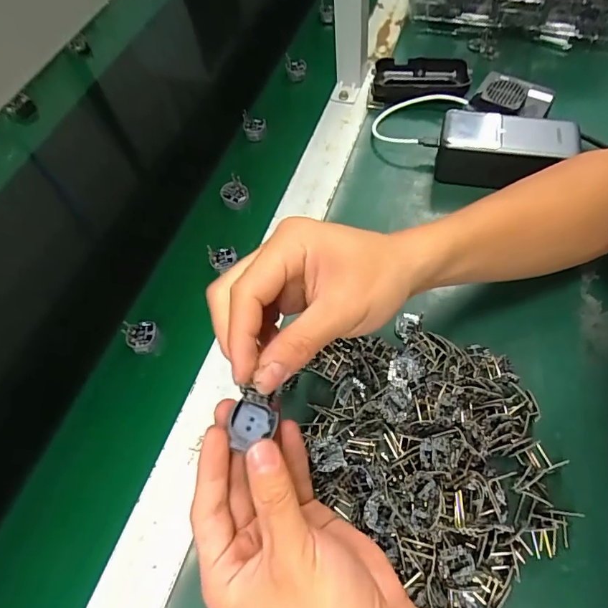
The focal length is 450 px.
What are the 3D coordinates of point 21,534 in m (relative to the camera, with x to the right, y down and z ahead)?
(-0.217, 0.178, 0.373)

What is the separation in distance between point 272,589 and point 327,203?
345 millimetres

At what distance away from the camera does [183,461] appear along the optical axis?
0.35m

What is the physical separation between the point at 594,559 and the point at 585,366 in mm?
142

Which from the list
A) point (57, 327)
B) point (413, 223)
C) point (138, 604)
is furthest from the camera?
point (57, 327)

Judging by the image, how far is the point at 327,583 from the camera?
0.21 metres

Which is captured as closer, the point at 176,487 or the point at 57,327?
the point at 176,487

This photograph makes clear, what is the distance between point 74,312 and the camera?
903mm

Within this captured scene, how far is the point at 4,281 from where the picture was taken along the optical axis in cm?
80.9

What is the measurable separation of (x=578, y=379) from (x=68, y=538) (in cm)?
43.3

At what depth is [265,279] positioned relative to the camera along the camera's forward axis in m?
0.23

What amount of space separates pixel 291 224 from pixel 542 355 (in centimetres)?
25.8

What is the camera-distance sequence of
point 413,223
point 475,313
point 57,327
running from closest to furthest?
point 475,313
point 413,223
point 57,327

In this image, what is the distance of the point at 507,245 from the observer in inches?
11.62

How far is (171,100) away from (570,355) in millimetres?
1076

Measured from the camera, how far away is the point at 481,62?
0.55 m

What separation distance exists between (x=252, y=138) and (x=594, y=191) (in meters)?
0.36

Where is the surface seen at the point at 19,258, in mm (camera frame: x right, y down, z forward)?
(-465, -76, 795)

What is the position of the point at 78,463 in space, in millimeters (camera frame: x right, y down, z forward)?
(-186, 133, 398)

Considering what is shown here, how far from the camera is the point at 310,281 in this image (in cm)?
23.7

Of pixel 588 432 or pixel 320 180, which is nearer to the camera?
pixel 588 432

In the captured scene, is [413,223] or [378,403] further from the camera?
[413,223]

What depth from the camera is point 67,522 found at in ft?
1.27
